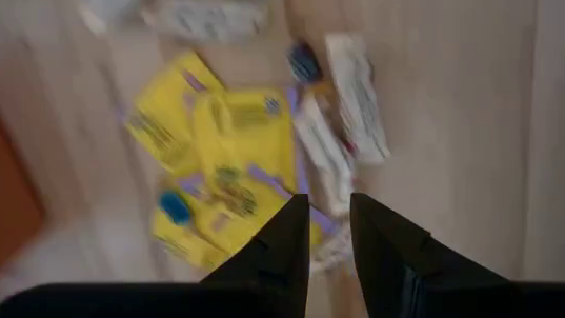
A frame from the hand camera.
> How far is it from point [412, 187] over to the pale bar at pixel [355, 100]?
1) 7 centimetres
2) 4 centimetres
1)
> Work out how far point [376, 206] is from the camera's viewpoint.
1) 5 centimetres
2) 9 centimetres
2)
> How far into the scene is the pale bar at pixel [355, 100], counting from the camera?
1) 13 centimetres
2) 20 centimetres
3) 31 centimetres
2)
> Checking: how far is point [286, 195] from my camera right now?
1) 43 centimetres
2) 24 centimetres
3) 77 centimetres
2)
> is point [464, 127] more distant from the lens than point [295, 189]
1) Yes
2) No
2)
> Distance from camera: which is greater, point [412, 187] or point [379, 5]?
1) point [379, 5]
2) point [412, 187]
2)
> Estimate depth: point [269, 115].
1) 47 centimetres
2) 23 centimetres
2)
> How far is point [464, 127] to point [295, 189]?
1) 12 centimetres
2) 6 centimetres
1)
